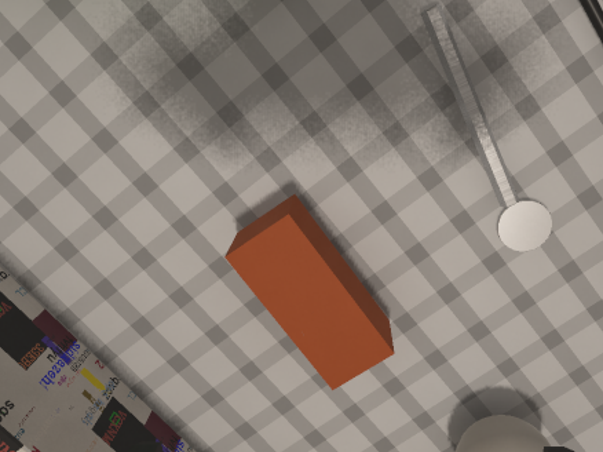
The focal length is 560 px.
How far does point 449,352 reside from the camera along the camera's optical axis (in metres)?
0.230

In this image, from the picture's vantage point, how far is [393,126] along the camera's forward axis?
201 millimetres

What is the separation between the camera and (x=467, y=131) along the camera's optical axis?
0.655ft

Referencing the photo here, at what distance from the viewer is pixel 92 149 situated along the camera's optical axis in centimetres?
21.2

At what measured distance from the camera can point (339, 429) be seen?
246 mm

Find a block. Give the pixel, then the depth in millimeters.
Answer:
(311, 292), 198 millimeters

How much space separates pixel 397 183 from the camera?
0.208m

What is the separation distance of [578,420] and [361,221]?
0.129m

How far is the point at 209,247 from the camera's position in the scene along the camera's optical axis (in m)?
0.222

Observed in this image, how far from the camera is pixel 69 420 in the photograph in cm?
21.1

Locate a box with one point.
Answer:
(26,423)

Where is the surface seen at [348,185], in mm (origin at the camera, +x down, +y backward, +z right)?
(-15, -210, 18)

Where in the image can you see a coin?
(525, 225)

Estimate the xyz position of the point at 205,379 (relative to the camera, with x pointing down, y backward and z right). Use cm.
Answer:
(6.4, -24.2, -4.0)

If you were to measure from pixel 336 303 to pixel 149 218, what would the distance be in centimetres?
7.9
